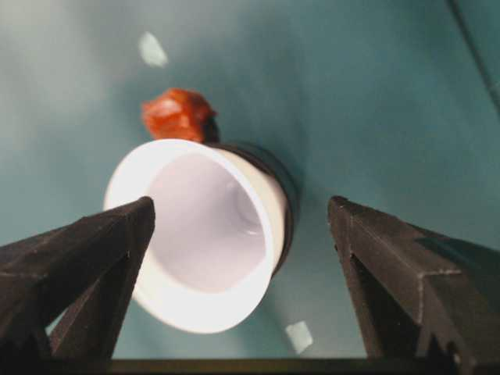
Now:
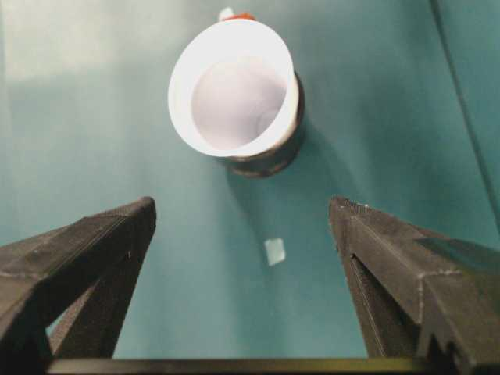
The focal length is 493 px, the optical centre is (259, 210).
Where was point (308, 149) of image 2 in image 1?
[309, 205]
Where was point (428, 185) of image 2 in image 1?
[470, 219]
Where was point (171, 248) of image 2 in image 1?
[180, 355]
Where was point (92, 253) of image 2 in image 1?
on the gripper
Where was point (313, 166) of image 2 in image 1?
[320, 226]
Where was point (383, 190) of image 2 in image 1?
hidden
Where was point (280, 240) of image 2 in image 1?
[302, 322]
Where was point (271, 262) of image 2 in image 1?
[299, 350]
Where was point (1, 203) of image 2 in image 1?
out of view
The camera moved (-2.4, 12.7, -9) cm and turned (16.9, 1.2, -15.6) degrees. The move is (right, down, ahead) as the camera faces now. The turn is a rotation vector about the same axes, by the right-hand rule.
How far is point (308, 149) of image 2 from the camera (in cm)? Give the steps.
In image 1: (309, 205)
Lens distortion: small
With the camera's turn undone = (309, 205) rotated by (-16.9, -1.2, 15.6) degrees = (280, 365)
Parallax in y = 365 - 149 = 216 px
Pixels from centre = 365 - 210 = 155 px
Depth = (focal length * move down - pixels from centre * move ahead) / parallax = (493 * 12.7 - 155 * (-9)) / 216 = (6261.1 - (-1395)) / 216 = 7656.1 / 216 = 35.4 cm
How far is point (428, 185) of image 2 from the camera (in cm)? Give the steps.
In image 1: (470, 219)
Lens distortion: small
With the camera's turn undone = (470, 219) rotated by (-16.9, -1.2, 15.6) degrees = (441, 427)
Parallax in y = 427 - 185 = 242 px
Pixels from centre = 427 - 210 = 217 px
Depth = (focal length * move down - pixels from centre * move ahead) / parallax = (493 * 12.7 - 217 * (-9)) / 242 = (6261.1 - (-1953)) / 242 = 8214.1 / 242 = 33.9 cm
